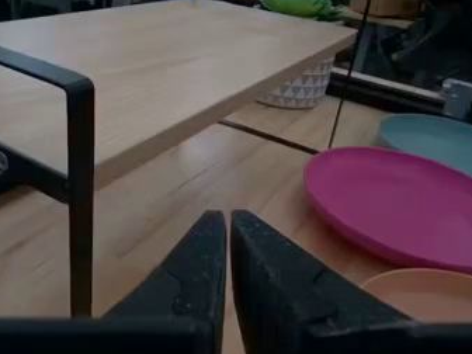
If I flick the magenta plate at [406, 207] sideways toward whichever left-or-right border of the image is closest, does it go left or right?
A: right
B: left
A
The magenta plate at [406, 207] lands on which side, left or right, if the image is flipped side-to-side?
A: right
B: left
B
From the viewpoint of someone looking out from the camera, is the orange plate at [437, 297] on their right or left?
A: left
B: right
B
